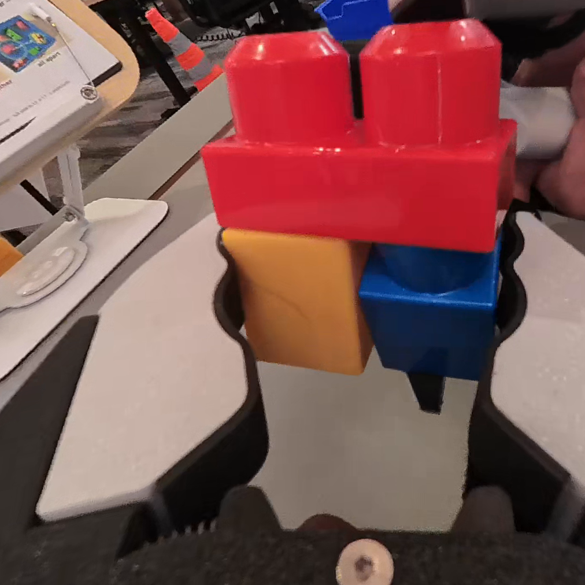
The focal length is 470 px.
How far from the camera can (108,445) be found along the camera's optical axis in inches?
2.89

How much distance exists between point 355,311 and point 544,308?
0.04 m

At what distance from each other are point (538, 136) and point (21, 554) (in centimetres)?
16.1

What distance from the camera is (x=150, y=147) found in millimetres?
667

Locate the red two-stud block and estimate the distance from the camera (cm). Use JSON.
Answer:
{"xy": [358, 166], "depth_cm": 8.7}

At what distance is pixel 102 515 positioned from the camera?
66 mm

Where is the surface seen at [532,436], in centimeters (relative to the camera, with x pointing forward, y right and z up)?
(6.4, 3.5, -2.1)

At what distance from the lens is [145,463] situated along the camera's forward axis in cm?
7.0

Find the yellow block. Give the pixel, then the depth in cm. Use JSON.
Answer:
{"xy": [298, 298], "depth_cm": 11.2}

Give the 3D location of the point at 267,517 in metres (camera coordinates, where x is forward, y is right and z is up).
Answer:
(0.061, -0.002, -0.027)

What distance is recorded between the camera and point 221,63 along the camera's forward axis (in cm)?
360.0

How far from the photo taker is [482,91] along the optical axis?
7.6 cm

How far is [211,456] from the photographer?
0.07 m

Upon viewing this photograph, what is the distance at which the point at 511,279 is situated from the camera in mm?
93
